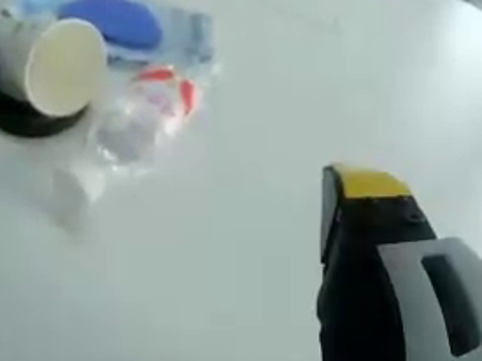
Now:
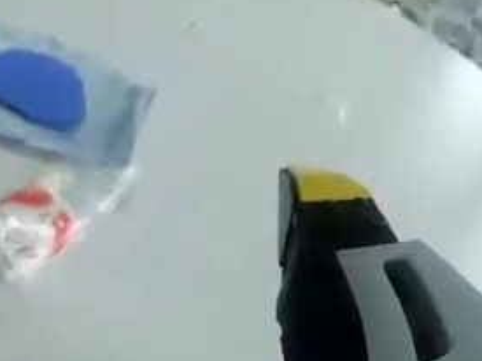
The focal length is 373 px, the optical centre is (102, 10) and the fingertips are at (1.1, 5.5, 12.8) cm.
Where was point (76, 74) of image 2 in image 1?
[145, 9]
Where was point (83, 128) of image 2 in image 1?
[164, 45]
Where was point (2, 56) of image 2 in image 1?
[81, 2]
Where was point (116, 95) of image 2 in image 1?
[182, 22]
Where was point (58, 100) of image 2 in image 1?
[138, 28]
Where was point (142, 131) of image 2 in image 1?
[209, 46]
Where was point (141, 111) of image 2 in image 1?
[206, 30]
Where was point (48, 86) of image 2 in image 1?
[126, 19]
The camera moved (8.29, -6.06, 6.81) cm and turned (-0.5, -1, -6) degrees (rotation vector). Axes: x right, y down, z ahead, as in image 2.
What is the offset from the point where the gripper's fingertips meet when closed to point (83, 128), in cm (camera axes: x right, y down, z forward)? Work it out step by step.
In image 1: (164, 45)
Lens distortion: small
Corrected for the turn = (164, 45) rotated by (0.5, 1, 6) degrees = (167, 48)
Shift in x = 167 - 83 = 84 px
Pixels from centre = 167 - 102 = 65 px
Depth = (focal length * move right - pixels from centre * move ahead) / shift = (373 * 8.29 - 65 * 6.81) / 84 = (3092.17 - 442.65) / 84 = 2649.52 / 84 = 31.5 cm
Right of the camera ~ -1.7 cm
Down from the camera ~ 10.3 cm
Offset = (right, down, depth) - fingertips = (-1.7, 10.3, 31.5) - (1.1, 5.5, 12.8) = (-2.8, 4.8, 18.7) cm
Between the fingers? no
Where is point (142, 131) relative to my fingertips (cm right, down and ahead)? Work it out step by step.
In image 1: (209, 46)
Lens distortion: small
Corrected for the turn = (209, 46) rotated by (0.5, 1, 6) degrees = (212, 54)
Shift in y = 54 - 131 = -77 px
Pixels from centre = 54 - 10 = 44 px
Depth = (focal length * move down - pixels from centre * move ahead) / shift = (373 * (-6.06) - 44 * 6.81) / (-77) = (-2260.38 - 299.64) / (-77) = -2560.02 / (-77) = 33.2 cm
Right of the camera ~ 3.7 cm
Down from the camera ~ 11.2 cm
Offset = (right, down, depth) - fingertips = (3.7, 11.2, 33.2) - (1.1, 5.5, 12.8) = (2.6, 5.7, 20.4) cm
Between the fingers? no
